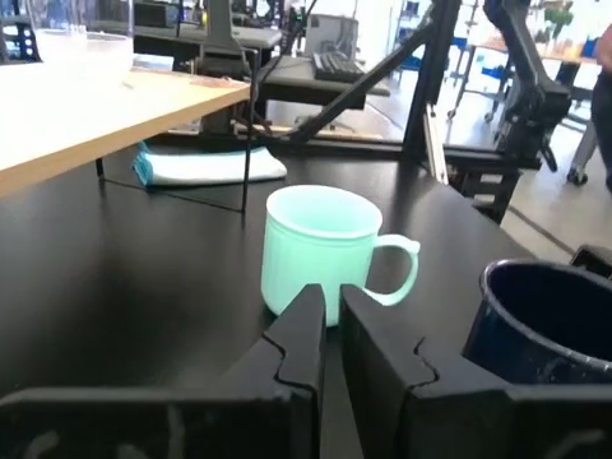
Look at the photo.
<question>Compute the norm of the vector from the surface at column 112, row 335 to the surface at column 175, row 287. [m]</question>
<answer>0.069</answer>
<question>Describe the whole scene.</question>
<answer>A mint-green mug stands on a black tabletop in front of a dark gripper, with a dark blue cup at the right and a folded white cloth with blue edging behind. A light wooden board is at the upper left. The background looks like a bright workshop or lab with desks, a keyboard and black equipment.</answer>
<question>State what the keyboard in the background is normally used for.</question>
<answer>It is normally used for typing text and commands into a computer.</answer>
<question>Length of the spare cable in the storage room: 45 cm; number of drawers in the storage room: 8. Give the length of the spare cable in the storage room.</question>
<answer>45 cm</answer>
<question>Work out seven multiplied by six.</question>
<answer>42</answer>
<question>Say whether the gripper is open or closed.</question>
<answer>Nearly closed, with a narrow gap</answer>
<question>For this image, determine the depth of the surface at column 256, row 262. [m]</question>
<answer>0.393</answer>
